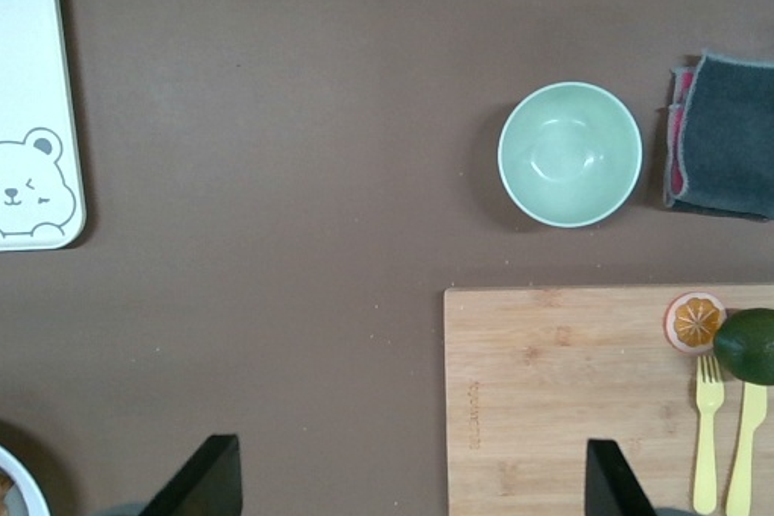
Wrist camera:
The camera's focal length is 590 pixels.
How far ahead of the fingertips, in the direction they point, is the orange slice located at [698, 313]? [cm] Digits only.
36.8
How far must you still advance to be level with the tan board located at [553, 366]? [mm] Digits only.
375
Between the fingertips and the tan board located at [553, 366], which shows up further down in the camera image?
the fingertips
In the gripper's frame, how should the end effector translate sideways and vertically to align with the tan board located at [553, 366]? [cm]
10.4 right and 10.3 down
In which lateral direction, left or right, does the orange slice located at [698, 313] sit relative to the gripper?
right
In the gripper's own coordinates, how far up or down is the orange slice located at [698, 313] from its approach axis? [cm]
5.2 down
